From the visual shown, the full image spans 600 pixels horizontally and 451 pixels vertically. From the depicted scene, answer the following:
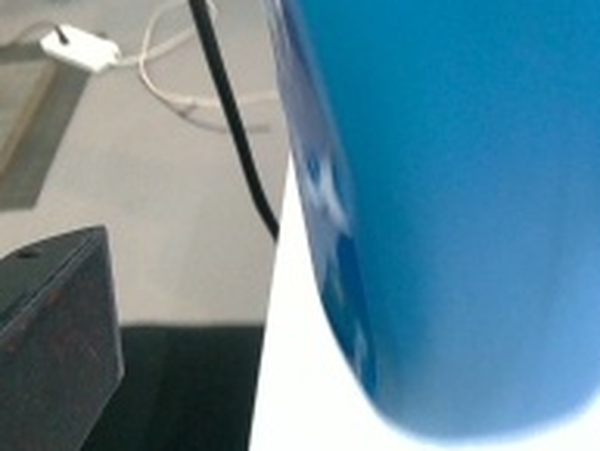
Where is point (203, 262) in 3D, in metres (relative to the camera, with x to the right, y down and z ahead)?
(-0.175, 0.069, 1.283)

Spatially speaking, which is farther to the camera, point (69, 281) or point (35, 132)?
point (35, 132)

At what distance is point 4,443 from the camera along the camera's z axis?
0.072 meters

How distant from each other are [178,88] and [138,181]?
32.3cm

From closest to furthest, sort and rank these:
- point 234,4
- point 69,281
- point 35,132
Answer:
point 69,281 < point 35,132 < point 234,4

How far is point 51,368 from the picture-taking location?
8.1 cm

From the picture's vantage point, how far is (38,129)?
65.86 inches

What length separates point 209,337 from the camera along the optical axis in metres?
0.458

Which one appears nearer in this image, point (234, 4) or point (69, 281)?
point (69, 281)

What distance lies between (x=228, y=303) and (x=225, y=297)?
0.58 inches

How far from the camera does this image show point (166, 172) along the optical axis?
1482 millimetres

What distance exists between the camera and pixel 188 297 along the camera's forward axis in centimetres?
123.0

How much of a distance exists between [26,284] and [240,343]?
388 millimetres

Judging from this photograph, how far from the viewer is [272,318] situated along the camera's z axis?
288mm

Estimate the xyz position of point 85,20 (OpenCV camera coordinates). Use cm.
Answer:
(-61.9, -59.9, 201.7)

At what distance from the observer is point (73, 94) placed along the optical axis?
175.2cm

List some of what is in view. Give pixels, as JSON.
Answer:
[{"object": "blue bottle", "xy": [495, 122]}]

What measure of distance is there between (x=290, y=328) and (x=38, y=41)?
1.917 m
